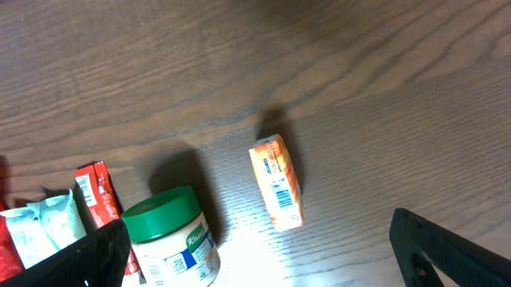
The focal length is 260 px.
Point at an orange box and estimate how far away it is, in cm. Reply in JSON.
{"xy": [272, 164], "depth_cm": 20.6}
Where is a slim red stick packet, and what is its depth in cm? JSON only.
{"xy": [91, 174], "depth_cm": 26.8}
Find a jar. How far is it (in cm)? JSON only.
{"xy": [172, 242], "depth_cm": 20.9}
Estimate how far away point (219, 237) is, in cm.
27.4
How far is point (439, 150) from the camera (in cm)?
24.8
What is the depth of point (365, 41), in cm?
24.1
